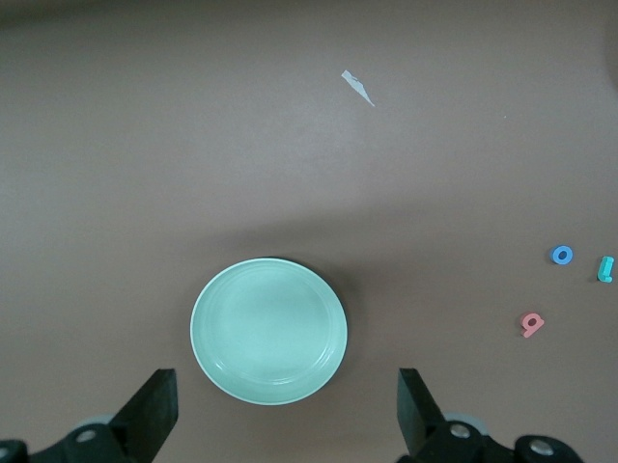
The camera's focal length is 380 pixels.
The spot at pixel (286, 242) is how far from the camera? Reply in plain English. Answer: Looks like 47.8 cm.
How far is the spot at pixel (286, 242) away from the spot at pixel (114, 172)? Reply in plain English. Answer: Around 23.2 cm, point to point.
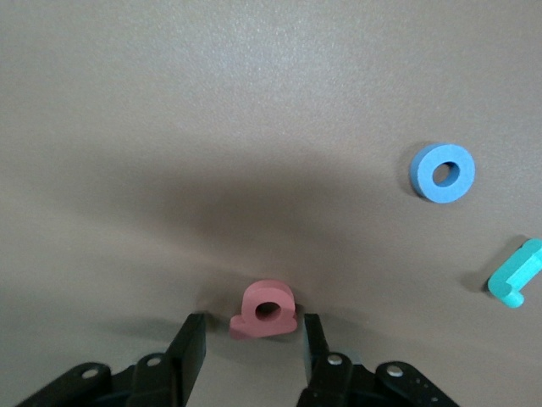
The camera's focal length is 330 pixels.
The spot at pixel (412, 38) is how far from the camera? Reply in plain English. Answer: Looks like 12.8 cm.
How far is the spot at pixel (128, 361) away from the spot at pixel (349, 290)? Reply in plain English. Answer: Around 11.4 cm, point to point.
